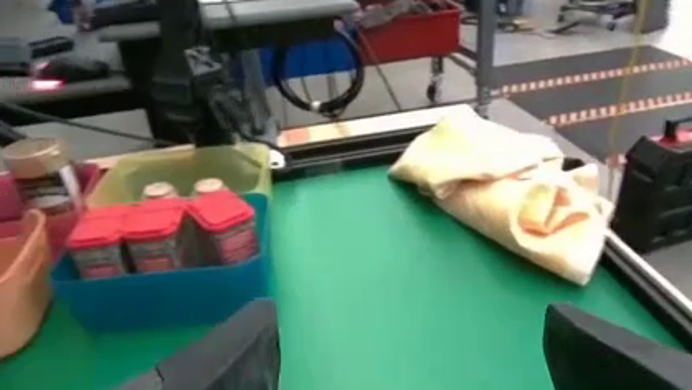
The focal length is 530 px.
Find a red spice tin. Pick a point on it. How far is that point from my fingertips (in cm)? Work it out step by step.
Where the fingertips would meet: at (418, 321), depth: about 10.9 cm
Red spice tin: at (222, 212), depth: about 49.4 cm
Ahead = object depth - fingertip depth = 49.4 - 10.9 = 38.5 cm
Right of the fingertips: about -14.5 cm
Down from the fingertips: about -3.6 cm
Total distance = sqrt(ahead^2 + right^2 + down^2) = sqrt(38.5^2 + (-14.5)^2 + (-3.6)^2) = 41.3 cm
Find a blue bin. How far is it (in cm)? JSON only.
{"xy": [189, 296], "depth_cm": 46.9}
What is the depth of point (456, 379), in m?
0.42
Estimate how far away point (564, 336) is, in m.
0.10
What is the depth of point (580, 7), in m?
4.48
